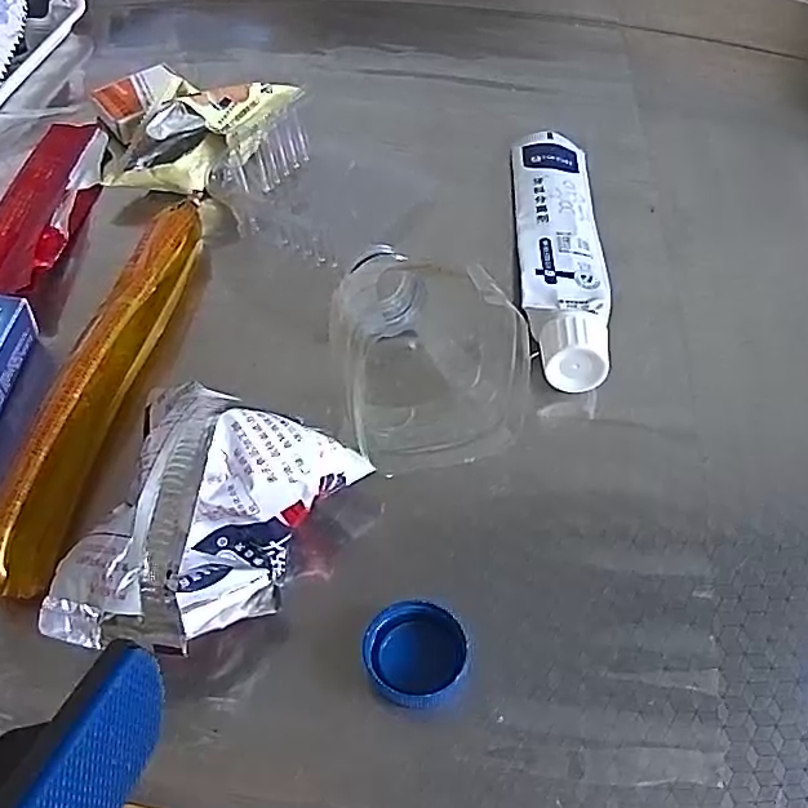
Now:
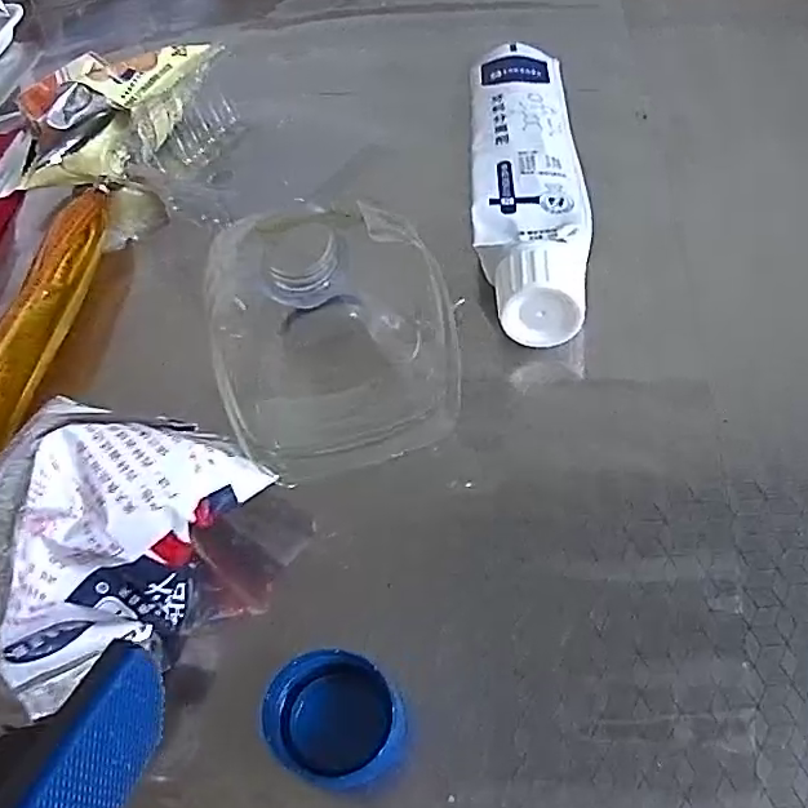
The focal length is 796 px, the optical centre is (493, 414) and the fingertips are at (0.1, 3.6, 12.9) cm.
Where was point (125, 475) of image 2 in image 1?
[271, 453]
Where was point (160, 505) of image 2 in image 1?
[296, 479]
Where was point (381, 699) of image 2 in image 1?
[456, 640]
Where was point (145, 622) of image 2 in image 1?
[261, 572]
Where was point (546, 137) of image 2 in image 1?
[578, 222]
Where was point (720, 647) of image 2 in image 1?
[695, 623]
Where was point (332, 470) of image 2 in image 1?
[405, 467]
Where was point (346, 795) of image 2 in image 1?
[422, 712]
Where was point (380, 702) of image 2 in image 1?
[454, 643]
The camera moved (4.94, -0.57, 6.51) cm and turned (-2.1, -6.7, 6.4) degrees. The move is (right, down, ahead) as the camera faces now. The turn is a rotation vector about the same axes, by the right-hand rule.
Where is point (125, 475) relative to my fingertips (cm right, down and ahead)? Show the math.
In image 1: (271, 453)
Lens distortion: too large to triangulate
Depth by eye ≈ 17.5 cm
Right of the camera ≈ -8.8 cm
Down from the camera ≈ 1.5 cm
From the fingertips = (right, down, depth) − fingertips = (-8.8, 1.5, 17.5) − (0.1, 3.6, 12.9) = (-8.9, -2.1, 4.6) cm
Would closing now pinch that exact spot? no
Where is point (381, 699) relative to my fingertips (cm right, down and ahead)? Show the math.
In image 1: (456, 640)
Lens distortion: small
Corrected for the turn = (456, 640) rotated by (2.1, 6.7, -6.4) degrees = (573, 607)
Disparity in x = 573 − 381 = 192 px
Pixels from centre = 573 − 493 = 80 px
Depth = (focal length × move right − pixels from centre × move ahead) / disparity = (796 × 4.94 − 80 × 6.51) / 192 = (3932.24 − 520.8) / 192 = 3411.44 / 192 = 17.8 cm
Right of the camera ≈ -2.6 cm
Down from the camera ≈ 6.7 cm
From the fingertips = (right, down, depth) − fingertips = (-2.6, 6.7, 17.8) − (0.1, 3.6, 12.9) = (-2.7, 3.1, 4.9) cm
Would closing now pinch that exact spot? no
